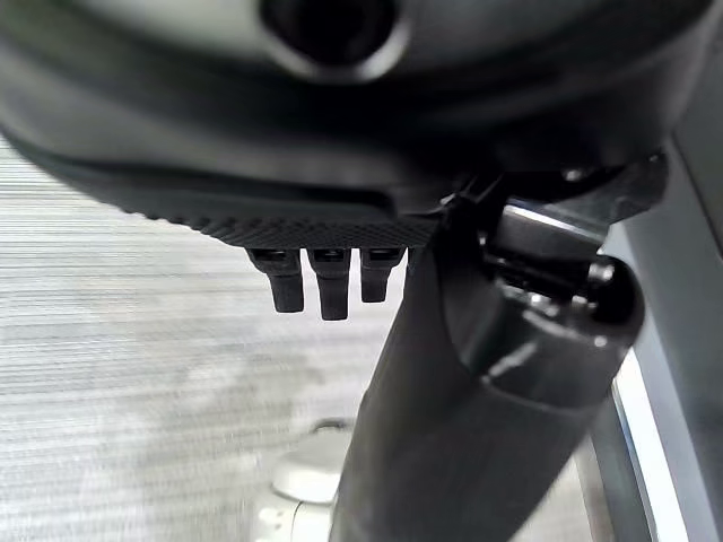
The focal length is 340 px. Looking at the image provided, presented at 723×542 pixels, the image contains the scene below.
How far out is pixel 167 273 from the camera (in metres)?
0.585

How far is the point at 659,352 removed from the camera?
22.70 inches

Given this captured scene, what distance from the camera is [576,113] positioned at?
0.162 ft

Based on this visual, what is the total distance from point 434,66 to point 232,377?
2.011 feet

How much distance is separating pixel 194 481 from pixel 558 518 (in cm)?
65.0

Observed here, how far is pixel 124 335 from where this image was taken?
1.801 ft

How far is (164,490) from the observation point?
515mm

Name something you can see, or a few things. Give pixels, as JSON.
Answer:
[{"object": "pale strip", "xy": [650, 453]}]

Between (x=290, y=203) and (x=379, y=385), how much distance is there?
0.171 ft

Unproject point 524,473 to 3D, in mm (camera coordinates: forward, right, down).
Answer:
(64, 27, 35)

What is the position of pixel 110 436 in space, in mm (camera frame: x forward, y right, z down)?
(514, -403, 229)

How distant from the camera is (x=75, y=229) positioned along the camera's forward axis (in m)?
0.567

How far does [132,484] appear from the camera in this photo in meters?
0.507

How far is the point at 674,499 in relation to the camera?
521mm

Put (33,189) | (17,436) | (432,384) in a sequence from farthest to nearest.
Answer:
(33,189) > (17,436) > (432,384)

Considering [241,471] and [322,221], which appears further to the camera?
[241,471]

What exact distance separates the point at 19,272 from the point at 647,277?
3.432 feet

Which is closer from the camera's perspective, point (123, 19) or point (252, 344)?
point (123, 19)
